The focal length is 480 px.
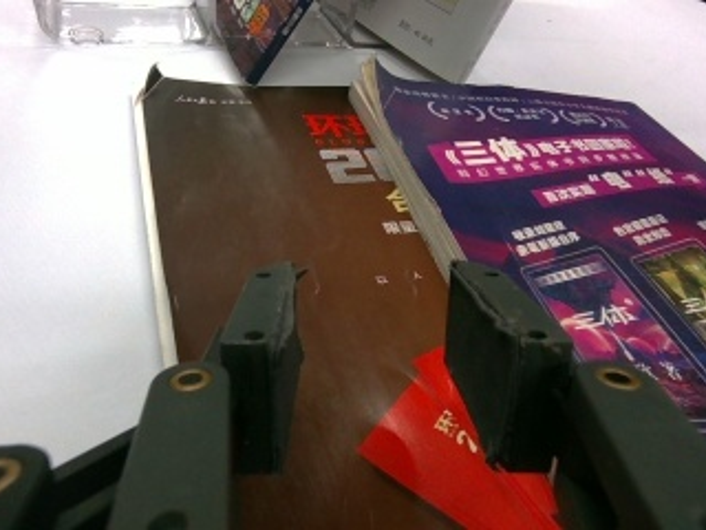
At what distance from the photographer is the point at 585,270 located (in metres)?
0.169

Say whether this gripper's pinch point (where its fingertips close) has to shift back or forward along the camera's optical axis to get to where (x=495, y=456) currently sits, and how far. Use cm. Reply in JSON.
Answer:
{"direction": "back", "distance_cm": 3.5}

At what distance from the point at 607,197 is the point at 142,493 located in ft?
0.686

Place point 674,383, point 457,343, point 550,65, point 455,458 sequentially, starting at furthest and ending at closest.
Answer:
point 550,65 → point 674,383 → point 455,458 → point 457,343

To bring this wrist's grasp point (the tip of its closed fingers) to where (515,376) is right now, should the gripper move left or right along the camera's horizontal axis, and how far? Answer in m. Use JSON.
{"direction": "right", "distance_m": 0.018}

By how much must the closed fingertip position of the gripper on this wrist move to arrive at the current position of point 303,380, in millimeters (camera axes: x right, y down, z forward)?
(-19, 24, 13)

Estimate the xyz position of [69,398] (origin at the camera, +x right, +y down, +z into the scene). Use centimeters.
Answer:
(-7.0, 3.3, 11.4)

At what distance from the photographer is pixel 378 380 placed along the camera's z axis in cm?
13.1

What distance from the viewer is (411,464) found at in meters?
0.117

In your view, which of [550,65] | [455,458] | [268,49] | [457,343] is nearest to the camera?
[457,343]

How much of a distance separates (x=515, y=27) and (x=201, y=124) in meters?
0.291

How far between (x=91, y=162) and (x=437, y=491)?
0.160 m

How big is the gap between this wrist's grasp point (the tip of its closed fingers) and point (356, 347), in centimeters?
3.0

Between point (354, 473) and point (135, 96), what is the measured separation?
18.4 centimetres

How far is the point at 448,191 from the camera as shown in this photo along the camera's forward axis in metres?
0.180

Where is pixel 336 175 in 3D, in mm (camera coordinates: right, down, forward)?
(-7, -35, 190)

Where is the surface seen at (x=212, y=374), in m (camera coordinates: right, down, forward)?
(-0.020, 0.016, 0.068)

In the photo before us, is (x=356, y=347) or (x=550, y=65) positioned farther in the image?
(x=550, y=65)

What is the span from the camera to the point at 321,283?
0.150 m

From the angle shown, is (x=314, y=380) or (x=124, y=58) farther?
(x=124, y=58)

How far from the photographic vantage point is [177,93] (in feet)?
0.671

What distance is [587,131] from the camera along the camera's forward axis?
0.805 feet

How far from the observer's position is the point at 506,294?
86 millimetres

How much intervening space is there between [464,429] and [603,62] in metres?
0.340

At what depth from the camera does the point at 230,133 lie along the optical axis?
0.193 m

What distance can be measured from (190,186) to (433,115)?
115 mm

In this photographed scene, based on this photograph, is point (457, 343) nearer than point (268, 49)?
Yes
